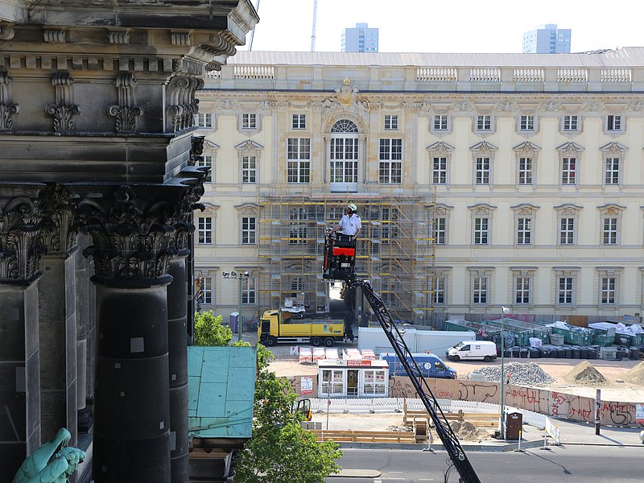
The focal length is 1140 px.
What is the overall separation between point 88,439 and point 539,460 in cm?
4303

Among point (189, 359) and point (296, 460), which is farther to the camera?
point (296, 460)

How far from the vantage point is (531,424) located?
65.2 m

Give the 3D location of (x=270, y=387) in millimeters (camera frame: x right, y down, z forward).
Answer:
(-1795, 5132, 39996)

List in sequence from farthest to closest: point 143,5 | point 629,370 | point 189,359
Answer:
1. point 629,370
2. point 189,359
3. point 143,5

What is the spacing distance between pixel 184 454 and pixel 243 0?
24.2ft

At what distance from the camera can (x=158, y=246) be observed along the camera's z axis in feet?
49.5

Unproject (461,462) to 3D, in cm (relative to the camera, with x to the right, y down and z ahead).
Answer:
(457, 723, 3726)

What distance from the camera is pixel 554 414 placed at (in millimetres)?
67592

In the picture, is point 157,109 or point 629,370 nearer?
point 157,109

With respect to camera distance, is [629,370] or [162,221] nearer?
[162,221]

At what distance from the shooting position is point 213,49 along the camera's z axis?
15520 mm

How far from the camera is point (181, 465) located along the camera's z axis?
17.8 meters

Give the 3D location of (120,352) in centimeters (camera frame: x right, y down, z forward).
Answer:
(-264, 146, 1492)

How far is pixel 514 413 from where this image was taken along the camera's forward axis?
61.2 meters

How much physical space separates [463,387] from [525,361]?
1159 centimetres

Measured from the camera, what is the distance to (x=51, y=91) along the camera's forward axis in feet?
47.4

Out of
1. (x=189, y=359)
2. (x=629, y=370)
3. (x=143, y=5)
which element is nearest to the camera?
(x=143, y=5)

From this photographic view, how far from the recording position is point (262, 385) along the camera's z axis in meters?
40.0

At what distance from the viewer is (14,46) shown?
13945 millimetres

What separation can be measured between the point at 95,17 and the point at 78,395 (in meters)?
7.65

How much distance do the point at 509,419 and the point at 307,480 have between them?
2623cm

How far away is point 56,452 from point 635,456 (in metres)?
49.8
